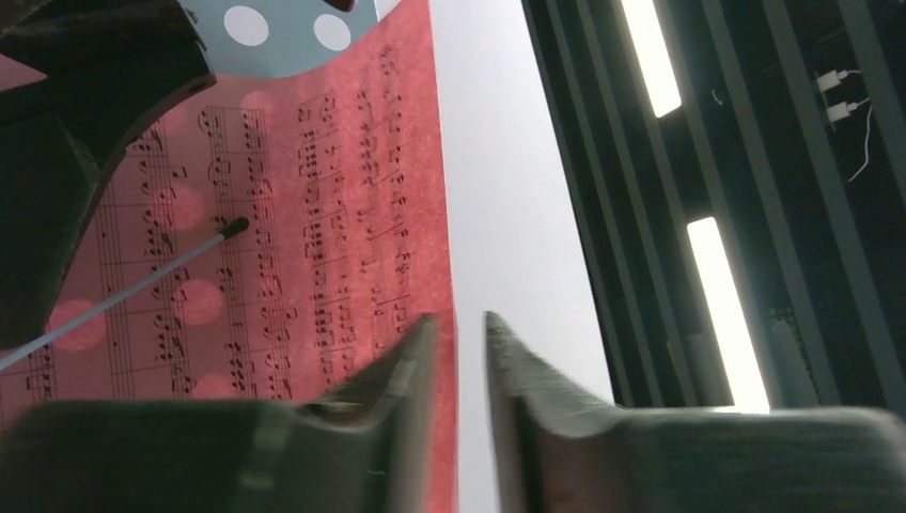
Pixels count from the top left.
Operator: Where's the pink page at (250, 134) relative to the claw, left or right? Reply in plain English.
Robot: With respect to the fingers, the pink page at (250, 134) is located on the left.
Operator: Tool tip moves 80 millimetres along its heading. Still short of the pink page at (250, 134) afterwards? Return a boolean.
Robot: True
